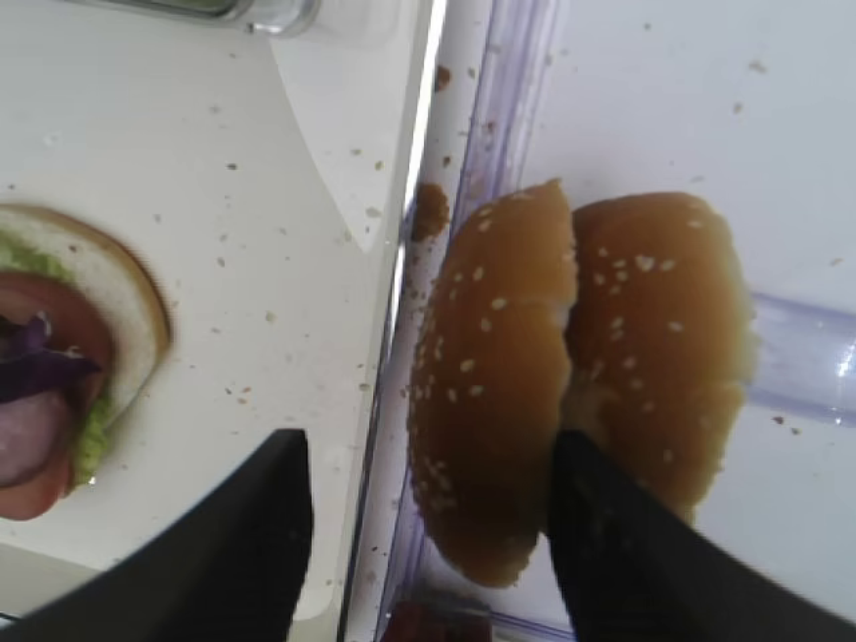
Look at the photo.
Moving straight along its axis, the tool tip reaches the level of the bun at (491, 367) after 6 mm.
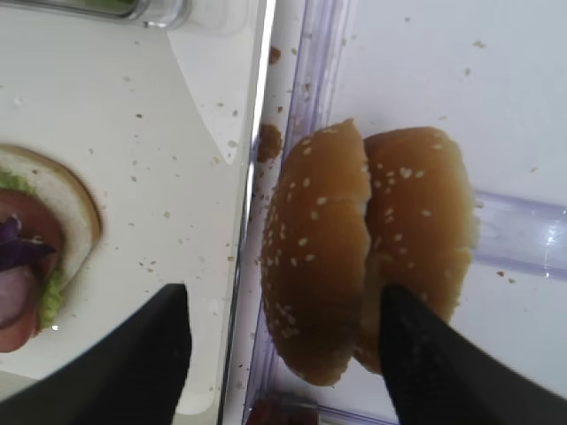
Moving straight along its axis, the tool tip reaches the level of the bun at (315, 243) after 7 mm.
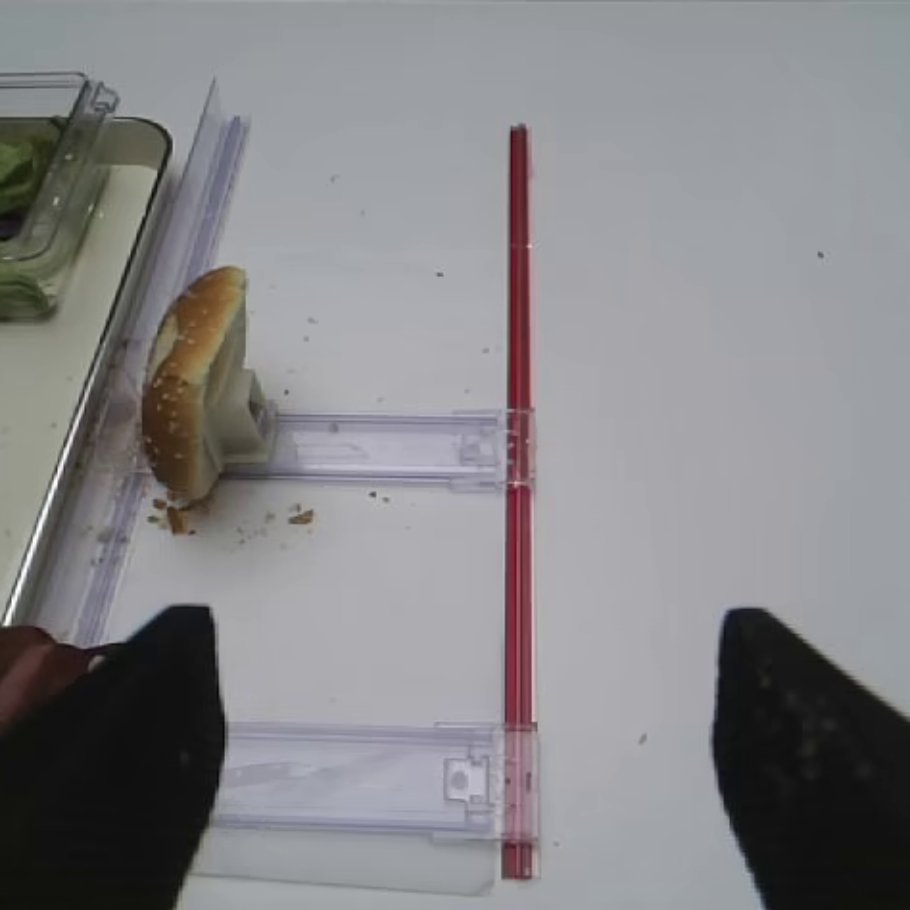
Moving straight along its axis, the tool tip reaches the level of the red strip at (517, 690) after 187 mm.
